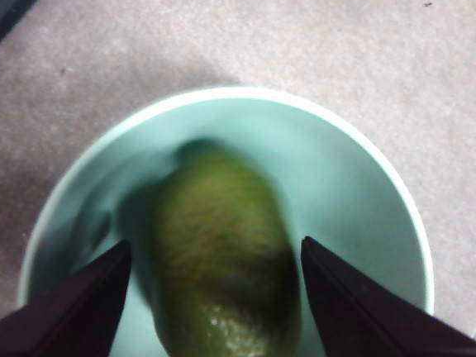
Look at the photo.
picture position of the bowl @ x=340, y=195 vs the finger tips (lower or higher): Higher.
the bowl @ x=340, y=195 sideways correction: Right by 4 cm.
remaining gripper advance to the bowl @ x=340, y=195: 2 cm.
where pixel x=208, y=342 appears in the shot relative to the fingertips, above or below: Below.
